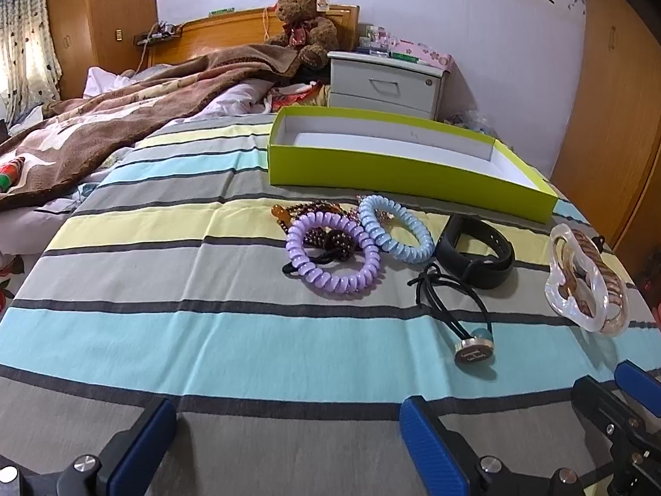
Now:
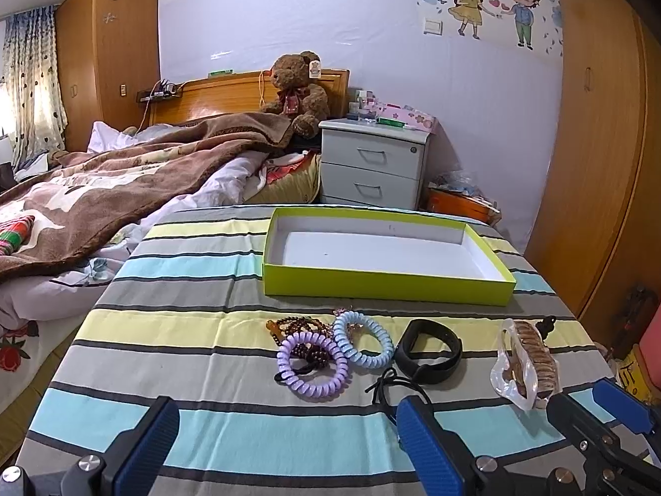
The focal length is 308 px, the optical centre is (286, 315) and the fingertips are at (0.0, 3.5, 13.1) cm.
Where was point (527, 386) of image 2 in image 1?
[594, 300]
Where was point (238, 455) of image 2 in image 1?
[228, 374]
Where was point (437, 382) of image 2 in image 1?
[489, 288]
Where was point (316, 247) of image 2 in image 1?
[330, 144]
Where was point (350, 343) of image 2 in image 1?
[381, 227]
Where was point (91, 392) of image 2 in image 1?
[51, 304]
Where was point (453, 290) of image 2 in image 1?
[491, 193]
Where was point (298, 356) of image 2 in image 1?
[313, 245]
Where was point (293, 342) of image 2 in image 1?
[308, 224]
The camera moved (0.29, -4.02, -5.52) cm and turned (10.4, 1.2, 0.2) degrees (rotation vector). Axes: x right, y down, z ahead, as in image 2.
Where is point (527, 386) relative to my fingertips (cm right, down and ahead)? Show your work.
In image 1: (594, 300)
Lens distortion: too large to triangulate
Estimated depth: about 16.6 cm
Right of the camera: about 17.2 cm
Down from the camera: about 5.1 cm
From the fingertips = (right, down, depth) - fingertips = (17.2, 5.1, 16.6) - (0.0, 3.5, 13.1) = (17.2, 1.6, 3.5) cm
If I closed now, would that point be between the fingertips? no
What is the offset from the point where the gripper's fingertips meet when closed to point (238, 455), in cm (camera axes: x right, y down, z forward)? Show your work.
In image 1: (228, 374)
Lens distortion: too large to triangulate
Estimated depth: about 17.7 cm
Right of the camera: about -3.0 cm
Down from the camera: about 8.7 cm
From the fingertips = (right, down, depth) - fingertips = (-3.0, 8.7, 17.7) - (0.0, 3.5, 13.1) = (-3.0, 5.2, 4.6) cm
If I closed now, would that point be between the fingertips? no
